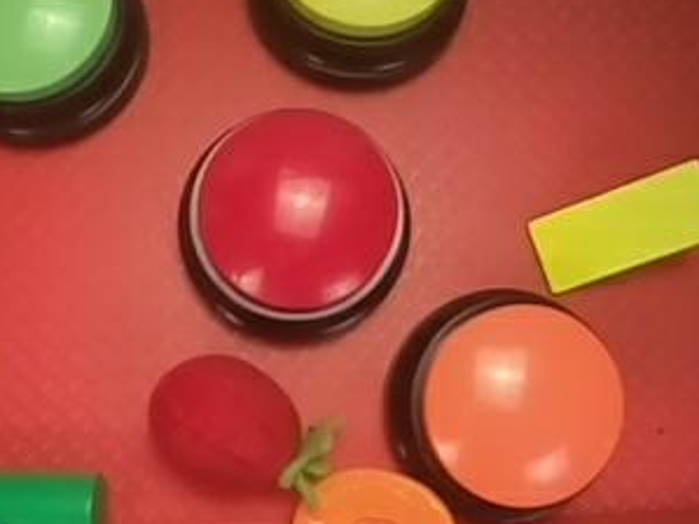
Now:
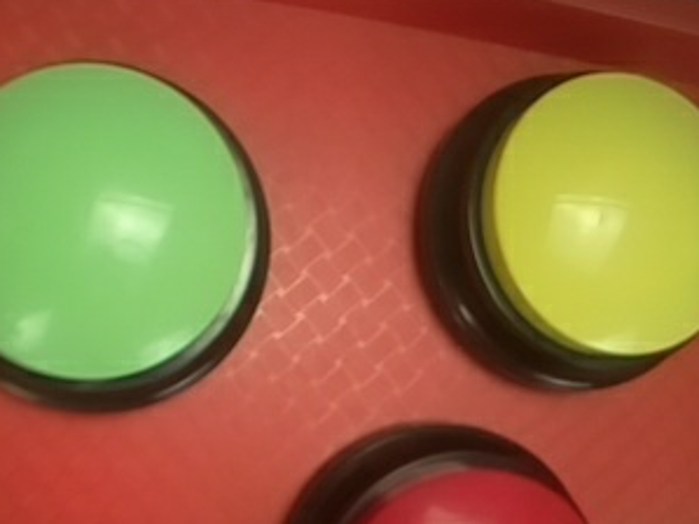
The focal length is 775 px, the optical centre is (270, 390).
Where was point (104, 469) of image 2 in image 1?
[59, 184]
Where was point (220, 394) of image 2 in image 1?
[130, 126]
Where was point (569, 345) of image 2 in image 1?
[340, 28]
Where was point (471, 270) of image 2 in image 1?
[273, 2]
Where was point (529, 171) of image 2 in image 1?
out of view
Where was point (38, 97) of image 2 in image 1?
out of view
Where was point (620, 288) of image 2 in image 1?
out of view
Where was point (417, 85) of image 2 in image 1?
out of view
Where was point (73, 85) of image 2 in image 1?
out of view
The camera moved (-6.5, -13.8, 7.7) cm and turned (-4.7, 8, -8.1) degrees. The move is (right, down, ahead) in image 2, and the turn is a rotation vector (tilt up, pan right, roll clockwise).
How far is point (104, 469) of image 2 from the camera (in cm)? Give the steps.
In image 1: (59, 184)
Lens distortion: small
With the camera's turn undone = (59, 184) rotated by (4.7, -8, 8.1) degrees = (-31, 64)
Parallax in y = 64 - 469 = -405 px
Pixels from centre = 64 - 390 = -326 px
Depth = (focal length * move down - pixels from centre * move ahead) / parallax = (775 * (-13.8) - (-326) * 7.7) / (-405) = (-10695 - (-2510.2)) / (-405) = -8184.8 / (-405) = 20.2 cm
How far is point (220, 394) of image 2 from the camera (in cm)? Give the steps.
In image 1: (130, 126)
Lens distortion: small
With the camera's turn undone = (130, 126) rotated by (4.7, -8, 8.1) degrees = (55, 16)
Parallax in y = 16 - 394 = -378 px
Pixels from centre = 16 - 390 = -374 px
Depth = (focal length * move down - pixels from centre * move ahead) / parallax = (775 * (-13.8) - (-374) * 7.7) / (-378) = (-10695 - (-2879.8)) / (-378) = -7815.2 / (-378) = 20.7 cm
